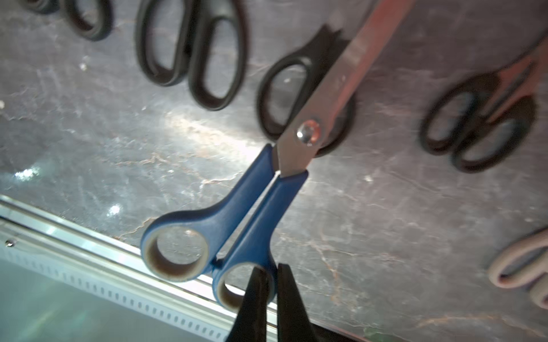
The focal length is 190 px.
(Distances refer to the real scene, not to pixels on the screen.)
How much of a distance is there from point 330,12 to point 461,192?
0.16m

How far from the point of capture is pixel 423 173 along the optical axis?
146mm

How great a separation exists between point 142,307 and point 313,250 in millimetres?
271

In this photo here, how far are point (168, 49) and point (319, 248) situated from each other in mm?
204

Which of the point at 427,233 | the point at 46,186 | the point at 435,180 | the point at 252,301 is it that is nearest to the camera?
the point at 252,301

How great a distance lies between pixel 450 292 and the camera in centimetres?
19.2

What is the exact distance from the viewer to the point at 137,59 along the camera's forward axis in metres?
0.13

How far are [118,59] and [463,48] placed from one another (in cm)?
23.0

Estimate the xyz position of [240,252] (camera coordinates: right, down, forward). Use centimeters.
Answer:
(-1.3, 3.5, 8.5)

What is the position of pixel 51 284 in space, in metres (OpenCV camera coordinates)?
(-0.328, 0.162, 0.287)

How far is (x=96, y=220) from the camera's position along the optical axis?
0.22 m

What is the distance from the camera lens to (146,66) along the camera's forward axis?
0.14 metres

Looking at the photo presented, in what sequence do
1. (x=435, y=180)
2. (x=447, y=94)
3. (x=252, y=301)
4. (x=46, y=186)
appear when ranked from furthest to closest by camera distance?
(x=46, y=186)
(x=435, y=180)
(x=447, y=94)
(x=252, y=301)

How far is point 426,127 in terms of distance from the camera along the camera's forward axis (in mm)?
130

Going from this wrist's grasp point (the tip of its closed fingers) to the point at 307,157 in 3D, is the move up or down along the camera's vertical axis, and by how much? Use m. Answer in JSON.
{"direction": "up", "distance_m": 0.055}

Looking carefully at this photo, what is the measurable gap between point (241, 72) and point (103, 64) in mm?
110

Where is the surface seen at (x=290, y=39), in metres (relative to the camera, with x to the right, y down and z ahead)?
(0.013, -0.077, 0.122)

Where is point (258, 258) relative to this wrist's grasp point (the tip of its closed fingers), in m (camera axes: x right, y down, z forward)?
(-0.006, -0.013, -0.008)

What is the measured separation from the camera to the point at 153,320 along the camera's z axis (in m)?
0.29

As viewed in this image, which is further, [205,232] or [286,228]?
[286,228]

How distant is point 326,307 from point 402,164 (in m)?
0.18

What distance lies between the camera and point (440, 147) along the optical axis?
135mm

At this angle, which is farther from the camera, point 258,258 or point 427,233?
point 427,233

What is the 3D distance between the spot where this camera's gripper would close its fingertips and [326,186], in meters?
0.09

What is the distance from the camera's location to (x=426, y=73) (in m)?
0.12

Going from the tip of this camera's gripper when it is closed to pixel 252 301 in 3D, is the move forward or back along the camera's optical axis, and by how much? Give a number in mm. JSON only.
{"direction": "back", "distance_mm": 26}

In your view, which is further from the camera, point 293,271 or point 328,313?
point 328,313
